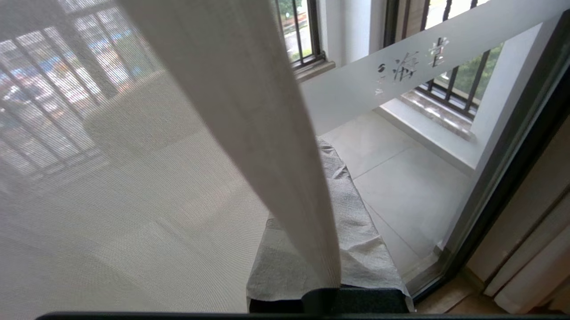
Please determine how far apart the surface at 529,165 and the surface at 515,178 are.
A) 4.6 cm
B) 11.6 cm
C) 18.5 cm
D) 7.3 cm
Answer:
A
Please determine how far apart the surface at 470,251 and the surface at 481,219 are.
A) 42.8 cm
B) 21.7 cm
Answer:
B
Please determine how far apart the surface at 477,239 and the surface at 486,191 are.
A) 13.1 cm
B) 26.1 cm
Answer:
B
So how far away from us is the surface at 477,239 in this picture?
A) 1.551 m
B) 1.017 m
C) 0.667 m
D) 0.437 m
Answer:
B
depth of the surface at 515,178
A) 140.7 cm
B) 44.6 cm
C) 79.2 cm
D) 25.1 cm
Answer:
C
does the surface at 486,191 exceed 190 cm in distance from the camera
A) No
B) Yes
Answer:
A
